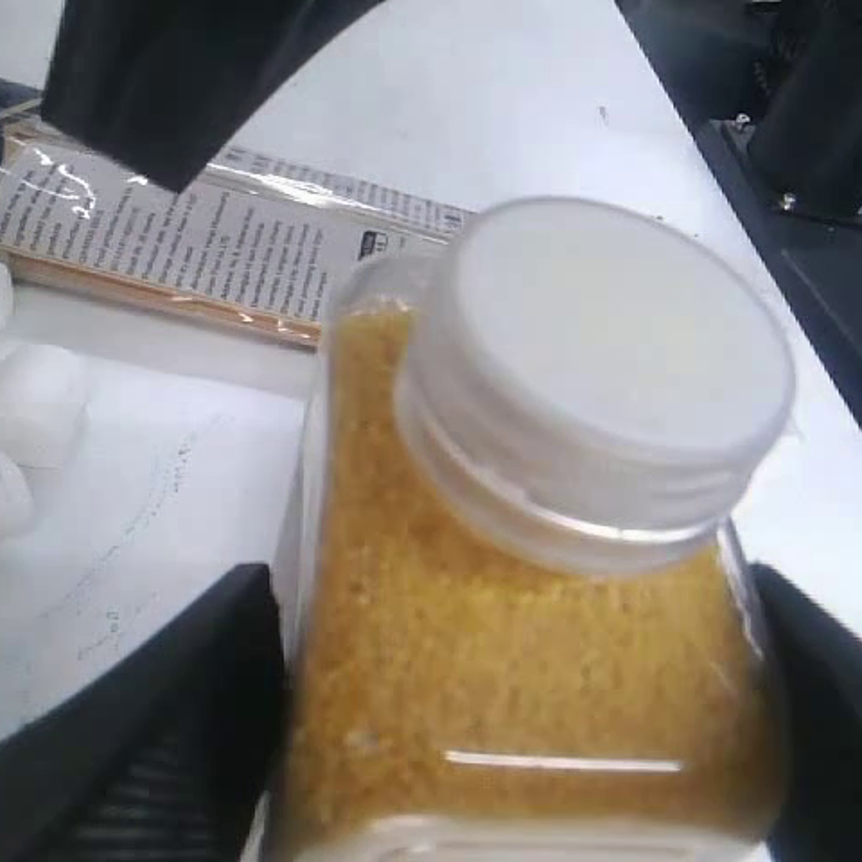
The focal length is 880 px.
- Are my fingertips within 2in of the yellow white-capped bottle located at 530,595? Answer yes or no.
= yes
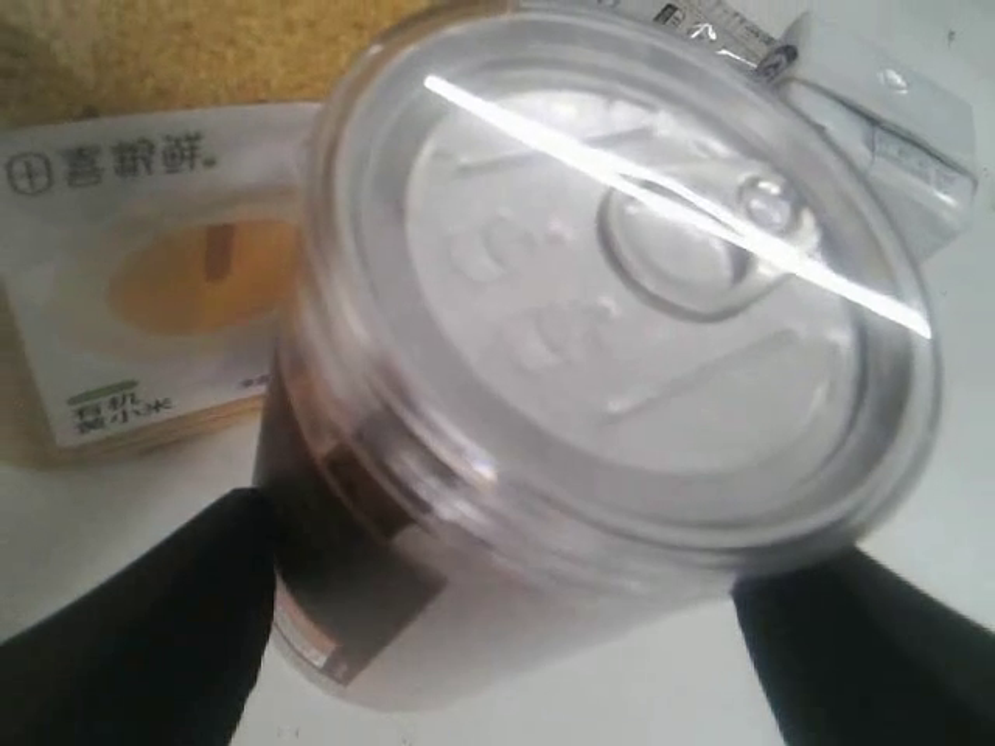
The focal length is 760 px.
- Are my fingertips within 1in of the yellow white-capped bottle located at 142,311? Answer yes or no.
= no
